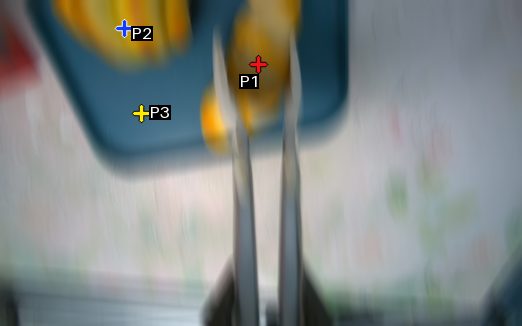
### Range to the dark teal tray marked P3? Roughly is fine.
Approximately 19 centimetres

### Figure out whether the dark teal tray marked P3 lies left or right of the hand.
Left

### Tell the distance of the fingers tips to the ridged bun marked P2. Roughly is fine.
Approximately 17 centimetres

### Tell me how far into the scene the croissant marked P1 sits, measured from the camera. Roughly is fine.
Approximately 13 centimetres

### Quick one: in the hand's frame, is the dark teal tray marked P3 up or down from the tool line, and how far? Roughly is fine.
Up: 5 centimetres

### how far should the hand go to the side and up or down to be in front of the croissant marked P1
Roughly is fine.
Left: 0 centimetres, up: 9 centimetres

